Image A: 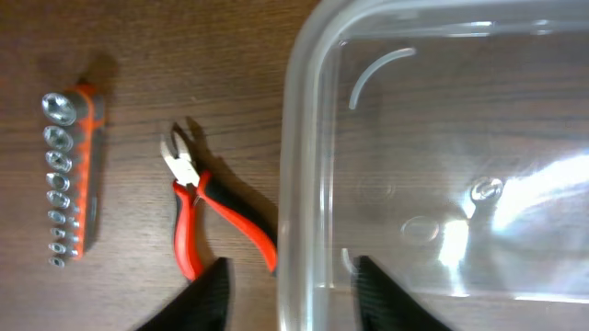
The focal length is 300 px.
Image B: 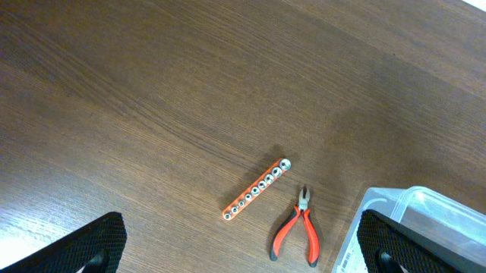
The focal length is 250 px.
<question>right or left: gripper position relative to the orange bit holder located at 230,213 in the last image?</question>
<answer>right</answer>
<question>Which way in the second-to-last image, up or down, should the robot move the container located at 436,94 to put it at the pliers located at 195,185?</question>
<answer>down</answer>
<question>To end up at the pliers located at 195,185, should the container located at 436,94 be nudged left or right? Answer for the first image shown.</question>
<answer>left</answer>
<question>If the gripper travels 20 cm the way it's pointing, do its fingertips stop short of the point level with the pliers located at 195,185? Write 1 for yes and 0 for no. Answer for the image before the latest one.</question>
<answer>0</answer>
